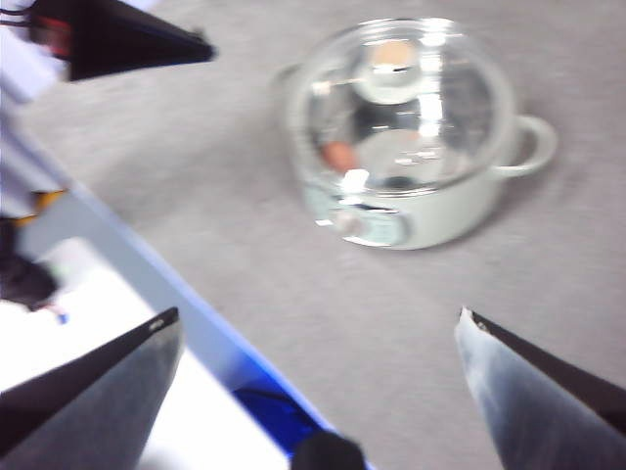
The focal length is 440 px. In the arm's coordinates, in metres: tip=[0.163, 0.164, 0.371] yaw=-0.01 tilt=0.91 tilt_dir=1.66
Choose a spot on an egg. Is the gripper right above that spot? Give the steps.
Egg: pixel (339, 155)
Spot straight below the gripper: (362, 444)
Error right in the image ≈ -0.012 m
Error up in the image ≈ 0.315 m
Image right, in the arm's axes = (cos(yaw), sin(yaw)) = (cos(-0.01), sin(-0.01)) = (1.000, -0.010)
Image up, in the arm's axes = (-sin(yaw), cos(yaw)) = (0.010, 1.000)
Move = error right · image right + error up · image up = -0.012 · (1.000, -0.010) + 0.315 · (0.010, 1.000) = (-0.009, 0.315) m
Goal = tip + move = (0.163, 0.164) + (-0.009, 0.315) = (0.154, 0.479) m
Distance to move = √((-0.009)² + 0.315²) = 0.315 m
Lined up (within 0.02 m)? 0.315 ≥ 0.02, so no
